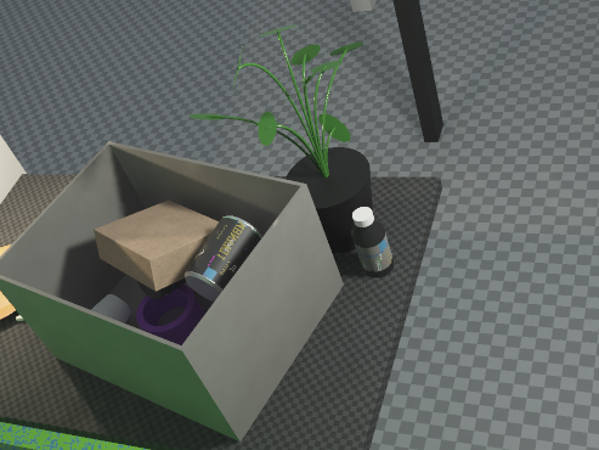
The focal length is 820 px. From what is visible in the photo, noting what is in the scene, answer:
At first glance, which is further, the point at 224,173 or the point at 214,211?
the point at 214,211

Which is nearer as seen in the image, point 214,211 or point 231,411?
point 231,411

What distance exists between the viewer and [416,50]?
254.5cm

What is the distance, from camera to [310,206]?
115.6 centimetres

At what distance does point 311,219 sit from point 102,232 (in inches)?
13.05

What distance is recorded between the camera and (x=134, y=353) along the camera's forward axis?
109.5cm

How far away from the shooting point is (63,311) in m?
1.130

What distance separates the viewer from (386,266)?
126.3 cm

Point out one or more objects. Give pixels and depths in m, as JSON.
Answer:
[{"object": "box", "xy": [154, 242], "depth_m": 1.199}, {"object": "bottle", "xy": [371, 243], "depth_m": 1.221}, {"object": "can", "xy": [221, 257], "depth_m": 1.144}]

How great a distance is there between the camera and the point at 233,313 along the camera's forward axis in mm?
1056

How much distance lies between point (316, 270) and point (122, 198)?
39.6 cm

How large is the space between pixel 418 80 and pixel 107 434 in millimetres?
1751

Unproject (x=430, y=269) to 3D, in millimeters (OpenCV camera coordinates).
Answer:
(386, 131, 2416)

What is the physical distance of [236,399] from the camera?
3.617ft

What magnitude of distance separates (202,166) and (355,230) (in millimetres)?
251

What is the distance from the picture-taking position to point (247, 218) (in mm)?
1280

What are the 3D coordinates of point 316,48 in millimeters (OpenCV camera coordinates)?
(24, -256, 1191)
